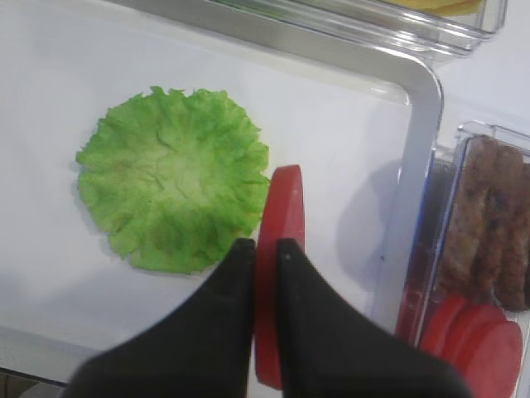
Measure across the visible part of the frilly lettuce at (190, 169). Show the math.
Actual size ≈ 11.6 cm
Endpoints: (95, 224), (259, 131)
Size in pixels = √((259 − 95)² + (224 − 131)²) = 189 px
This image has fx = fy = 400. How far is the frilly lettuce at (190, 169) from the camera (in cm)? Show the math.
Depth = focal length × actual size / size in pixels = 400 × 11.6 / 189 = 24.6 cm
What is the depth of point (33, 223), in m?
0.260
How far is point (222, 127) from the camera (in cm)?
26.0
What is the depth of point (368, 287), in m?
0.278
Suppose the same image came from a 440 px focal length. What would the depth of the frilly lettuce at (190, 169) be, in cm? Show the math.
Depth = focal length × actual size / size in pixels = 440 × 11.6 / 189 = 27.0 cm
